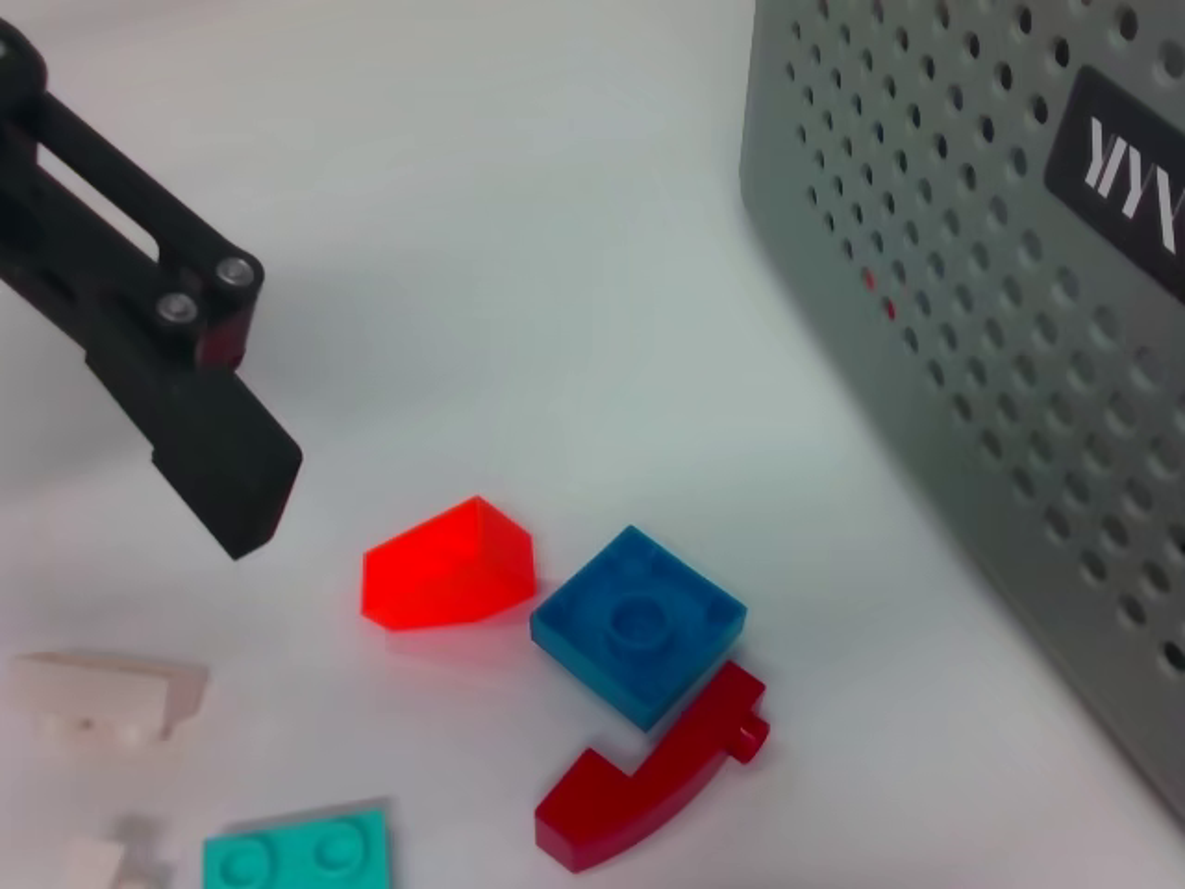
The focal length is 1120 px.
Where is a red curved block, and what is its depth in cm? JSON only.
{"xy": [602, 810], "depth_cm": 20.1}
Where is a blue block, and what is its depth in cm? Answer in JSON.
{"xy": [636, 625], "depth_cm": 22.9}
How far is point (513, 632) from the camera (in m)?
0.240
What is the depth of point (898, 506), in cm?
26.4
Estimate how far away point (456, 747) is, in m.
0.223
